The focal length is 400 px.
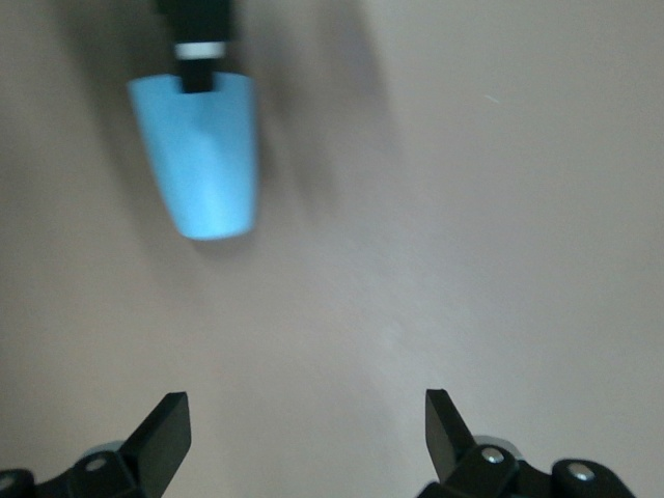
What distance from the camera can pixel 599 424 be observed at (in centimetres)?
38.3

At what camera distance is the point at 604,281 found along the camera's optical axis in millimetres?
354

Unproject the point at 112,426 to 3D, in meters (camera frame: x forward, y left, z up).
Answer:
(0.360, 0.201, -0.160)

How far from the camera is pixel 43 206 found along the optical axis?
0.320 meters

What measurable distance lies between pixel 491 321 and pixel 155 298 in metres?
0.293

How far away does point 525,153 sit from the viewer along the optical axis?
1.075 ft

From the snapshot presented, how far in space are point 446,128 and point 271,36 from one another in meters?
0.153

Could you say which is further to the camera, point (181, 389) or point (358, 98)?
point (181, 389)

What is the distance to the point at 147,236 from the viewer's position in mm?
328

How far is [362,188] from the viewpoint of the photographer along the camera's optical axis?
328mm

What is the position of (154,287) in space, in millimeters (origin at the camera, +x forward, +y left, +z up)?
(337, 152, -31)

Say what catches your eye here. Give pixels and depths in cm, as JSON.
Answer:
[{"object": "cup", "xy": [202, 157], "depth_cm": 25.8}]

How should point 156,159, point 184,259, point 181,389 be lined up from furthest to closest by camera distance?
point 181,389 > point 184,259 > point 156,159

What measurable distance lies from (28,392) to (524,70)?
0.499 m

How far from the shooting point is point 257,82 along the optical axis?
0.308m

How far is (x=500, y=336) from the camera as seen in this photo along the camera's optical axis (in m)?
0.360

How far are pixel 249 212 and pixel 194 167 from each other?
0.051 meters
